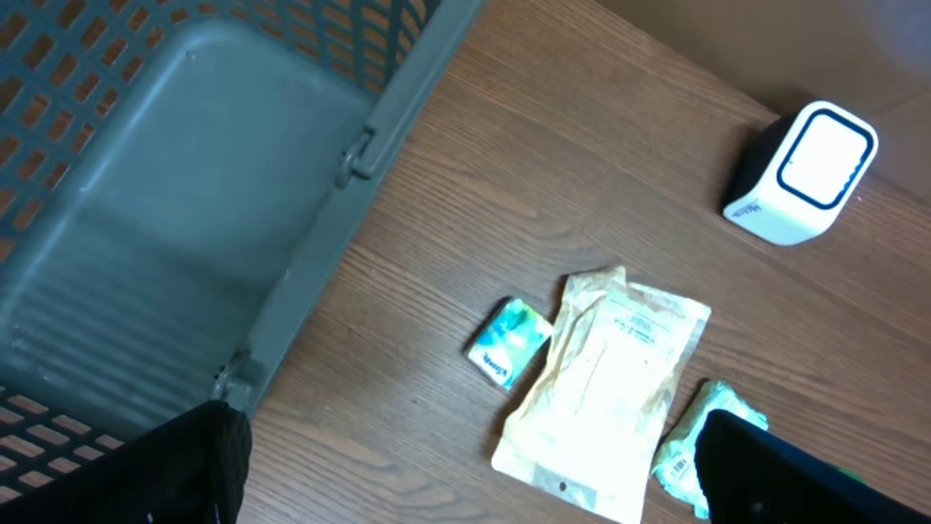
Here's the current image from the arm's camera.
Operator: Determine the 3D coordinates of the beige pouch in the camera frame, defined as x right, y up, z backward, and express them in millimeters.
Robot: [108, -153, -436]
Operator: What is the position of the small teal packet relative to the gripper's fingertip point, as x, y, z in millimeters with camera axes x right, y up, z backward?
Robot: [46, -32, -345]
